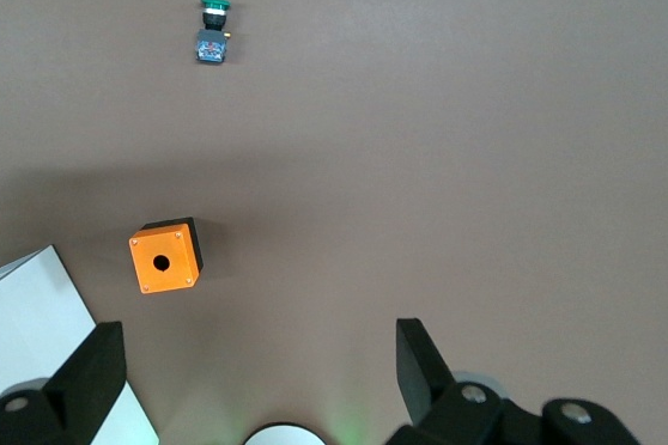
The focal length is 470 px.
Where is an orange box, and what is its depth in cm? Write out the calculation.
Pixel: (164, 248)
Edge pixels: (135, 262), (199, 249)
Apparent size = sqrt((199 - 135)^2 + (262 - 249)^2) = 65 px
Real size ≈ 8.5 cm
Distance = focal length * real size / apparent size = 470 * 8.5 / 65 = 61.5 cm
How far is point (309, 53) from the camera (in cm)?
61.1
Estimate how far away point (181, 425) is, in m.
0.719
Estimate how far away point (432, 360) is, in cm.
12.1
